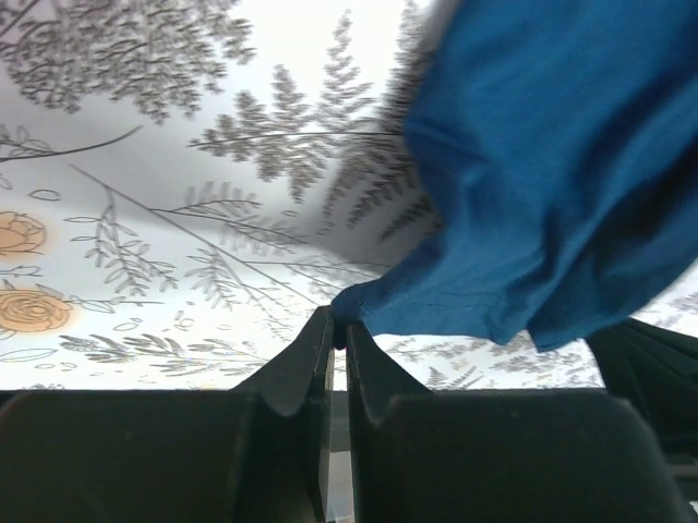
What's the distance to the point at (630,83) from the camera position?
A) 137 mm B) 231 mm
A) 137 mm

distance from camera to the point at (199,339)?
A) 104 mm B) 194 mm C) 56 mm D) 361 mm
B) 194 mm

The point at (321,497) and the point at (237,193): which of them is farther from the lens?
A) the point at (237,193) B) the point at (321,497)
A) the point at (237,193)

